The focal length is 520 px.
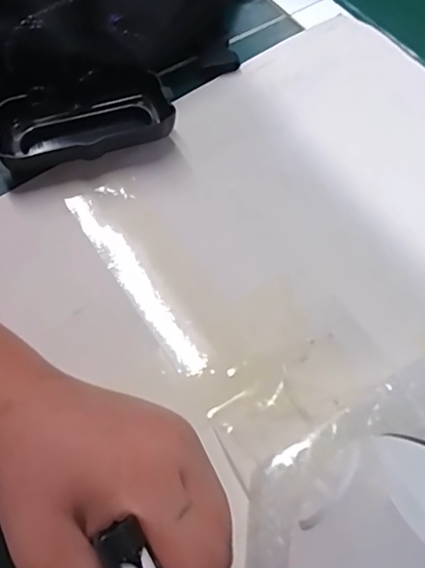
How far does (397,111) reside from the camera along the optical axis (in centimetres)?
35.6

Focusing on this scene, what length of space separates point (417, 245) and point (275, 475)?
16.4 cm

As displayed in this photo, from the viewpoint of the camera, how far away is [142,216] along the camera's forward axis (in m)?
0.312

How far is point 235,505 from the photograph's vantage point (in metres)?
0.253

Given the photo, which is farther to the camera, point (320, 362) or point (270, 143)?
point (270, 143)

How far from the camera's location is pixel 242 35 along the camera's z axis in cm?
37.9

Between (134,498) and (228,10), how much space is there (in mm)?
335

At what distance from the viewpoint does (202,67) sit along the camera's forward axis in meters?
0.355

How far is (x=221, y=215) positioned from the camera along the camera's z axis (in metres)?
0.318

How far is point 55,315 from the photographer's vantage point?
0.282 m

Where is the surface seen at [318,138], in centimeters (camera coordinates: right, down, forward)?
(6.8, -9.7, 34.2)

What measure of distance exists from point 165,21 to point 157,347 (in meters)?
0.211

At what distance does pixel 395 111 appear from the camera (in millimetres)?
356

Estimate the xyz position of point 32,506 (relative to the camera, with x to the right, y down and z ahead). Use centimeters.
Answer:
(-6.0, 7.3, 17.6)

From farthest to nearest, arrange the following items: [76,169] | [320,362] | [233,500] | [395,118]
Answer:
[395,118] > [76,169] > [320,362] > [233,500]

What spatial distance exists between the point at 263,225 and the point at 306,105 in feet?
0.312

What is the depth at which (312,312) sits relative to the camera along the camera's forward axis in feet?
0.976

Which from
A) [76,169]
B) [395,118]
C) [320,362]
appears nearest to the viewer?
[320,362]

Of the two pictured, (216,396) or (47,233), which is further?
(47,233)

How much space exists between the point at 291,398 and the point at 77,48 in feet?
0.807

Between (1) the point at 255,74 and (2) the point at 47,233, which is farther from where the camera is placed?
(1) the point at 255,74

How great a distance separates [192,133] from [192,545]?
0.240m

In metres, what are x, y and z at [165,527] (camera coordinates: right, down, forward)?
(-0.016, 0.073, 0.169)
